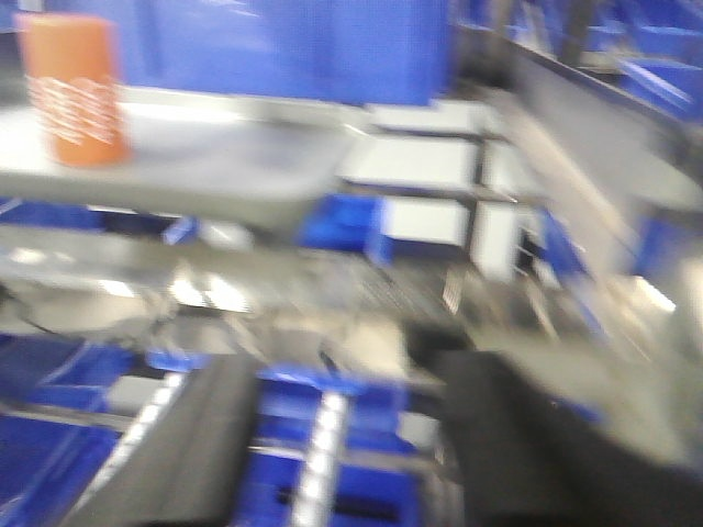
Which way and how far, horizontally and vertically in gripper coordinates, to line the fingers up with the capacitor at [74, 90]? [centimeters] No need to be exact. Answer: 16 centimeters left, then 4 centimeters up.
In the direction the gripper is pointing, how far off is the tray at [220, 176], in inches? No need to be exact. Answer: 9 inches.
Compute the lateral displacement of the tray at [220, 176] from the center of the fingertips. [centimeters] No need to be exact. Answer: 8 centimeters left.
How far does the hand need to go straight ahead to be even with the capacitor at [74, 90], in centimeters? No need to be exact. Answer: 22 centimeters.
